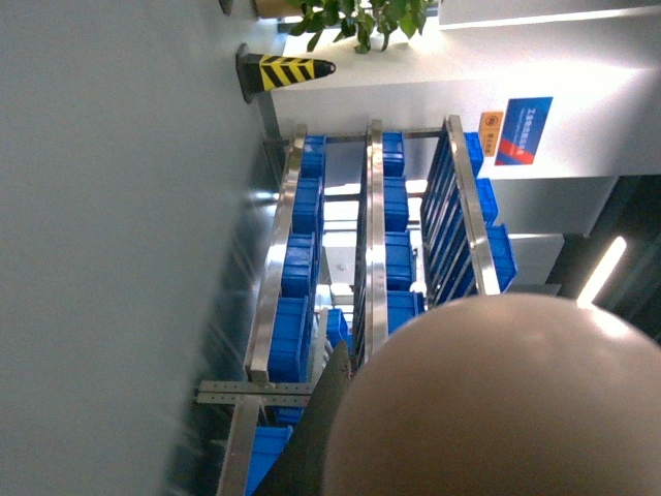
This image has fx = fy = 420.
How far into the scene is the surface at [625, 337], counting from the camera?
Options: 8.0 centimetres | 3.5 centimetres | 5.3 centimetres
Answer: 8.0 centimetres
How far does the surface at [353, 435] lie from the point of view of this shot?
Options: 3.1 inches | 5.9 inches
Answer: 3.1 inches
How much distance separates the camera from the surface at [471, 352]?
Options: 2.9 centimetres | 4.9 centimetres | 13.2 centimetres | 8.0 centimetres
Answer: 8.0 centimetres
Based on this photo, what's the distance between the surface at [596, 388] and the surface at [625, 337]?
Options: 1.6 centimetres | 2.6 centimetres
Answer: 1.6 centimetres
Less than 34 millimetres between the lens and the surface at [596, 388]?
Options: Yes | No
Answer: No
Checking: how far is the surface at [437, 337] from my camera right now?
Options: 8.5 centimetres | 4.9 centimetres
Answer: 8.5 centimetres
